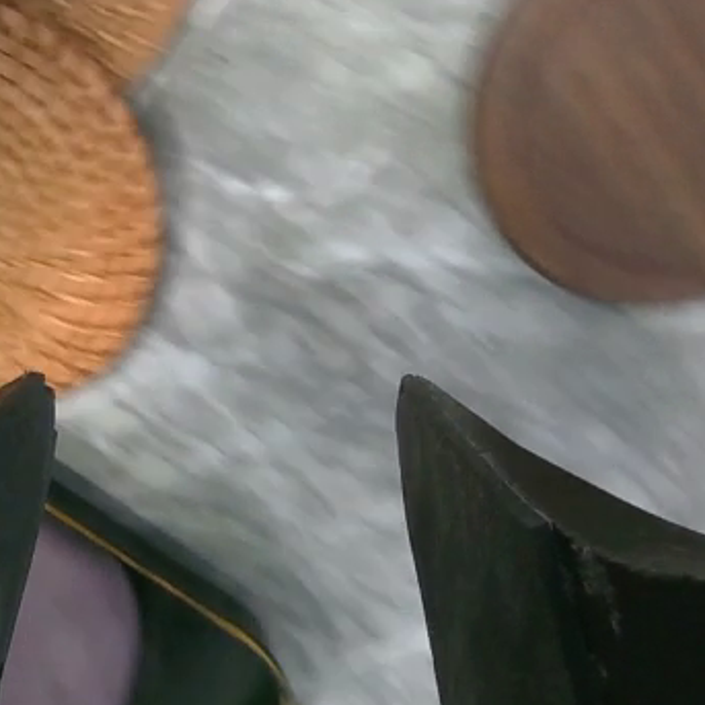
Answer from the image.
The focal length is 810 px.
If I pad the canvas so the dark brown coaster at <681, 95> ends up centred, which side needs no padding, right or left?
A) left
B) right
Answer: A)
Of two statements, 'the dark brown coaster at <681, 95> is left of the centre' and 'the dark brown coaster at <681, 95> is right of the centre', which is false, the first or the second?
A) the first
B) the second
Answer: A)
